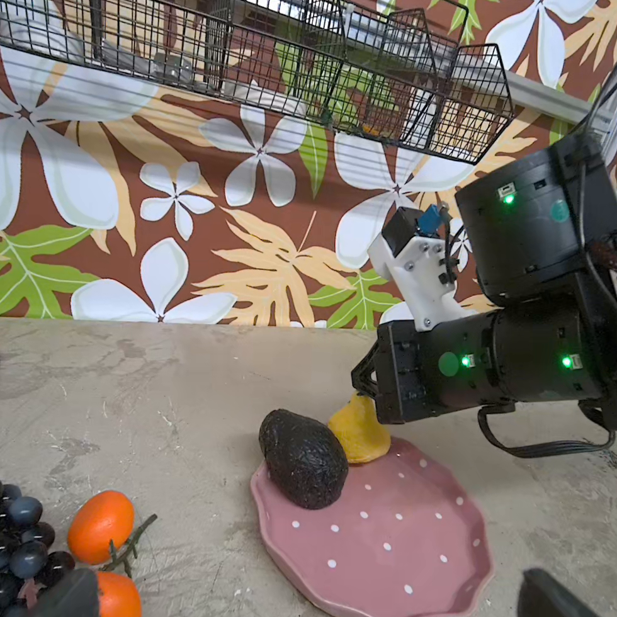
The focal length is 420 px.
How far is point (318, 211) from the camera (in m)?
0.650
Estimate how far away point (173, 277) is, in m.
0.618
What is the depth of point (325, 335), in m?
0.678
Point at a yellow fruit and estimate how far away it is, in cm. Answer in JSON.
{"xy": [363, 436], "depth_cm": 37.6}
